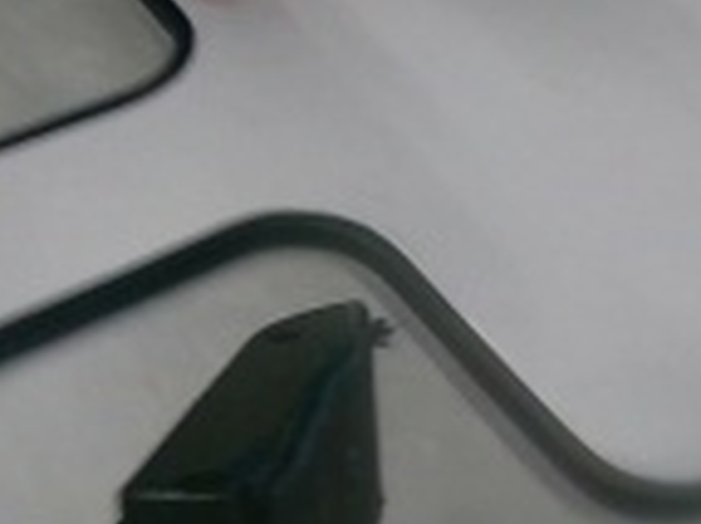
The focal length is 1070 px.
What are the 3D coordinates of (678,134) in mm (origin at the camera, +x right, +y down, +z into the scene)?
(61, -24, 194)

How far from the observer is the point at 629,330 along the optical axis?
0.536 ft

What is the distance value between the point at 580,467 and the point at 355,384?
0.218ft

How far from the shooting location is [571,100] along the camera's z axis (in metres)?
0.202

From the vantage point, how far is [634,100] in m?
0.201

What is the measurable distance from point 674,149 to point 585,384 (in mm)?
58

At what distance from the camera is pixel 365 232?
0.588 feet

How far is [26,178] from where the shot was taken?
0.625 ft

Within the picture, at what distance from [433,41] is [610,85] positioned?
3.6 cm

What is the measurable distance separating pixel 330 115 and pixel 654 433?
8.5 centimetres

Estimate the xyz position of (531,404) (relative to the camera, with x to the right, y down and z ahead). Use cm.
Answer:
(2.7, 2.1, 15.5)

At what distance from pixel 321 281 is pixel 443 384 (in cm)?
2.8

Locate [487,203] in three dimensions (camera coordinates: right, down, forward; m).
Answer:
(0.024, -0.010, 0.183)

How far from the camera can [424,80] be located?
20.6 cm

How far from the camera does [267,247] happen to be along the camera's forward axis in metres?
0.182

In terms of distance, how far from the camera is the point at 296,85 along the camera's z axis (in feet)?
0.675

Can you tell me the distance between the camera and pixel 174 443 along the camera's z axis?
8.0 cm

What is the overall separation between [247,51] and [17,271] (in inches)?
2.48
